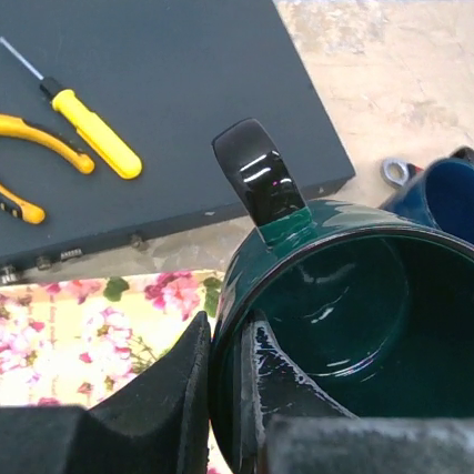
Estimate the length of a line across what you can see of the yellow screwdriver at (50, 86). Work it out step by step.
True span ≈ 14.9 cm
Edge pixels: (3, 37), (137, 175)
Span in pixels = sqrt((137 - 3)^2 + (175 - 37)^2) = 192 px
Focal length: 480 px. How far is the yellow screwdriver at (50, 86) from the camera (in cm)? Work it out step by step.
Depth = focal length * true span / span in pixels = 480 * 14.9 / 192 = 37.2 cm
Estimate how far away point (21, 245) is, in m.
0.317
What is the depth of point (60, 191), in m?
0.338
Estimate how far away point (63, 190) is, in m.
0.339
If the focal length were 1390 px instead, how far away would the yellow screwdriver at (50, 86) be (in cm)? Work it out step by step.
Depth = focal length * true span / span in pixels = 1390 * 14.9 / 192 = 107.9 cm
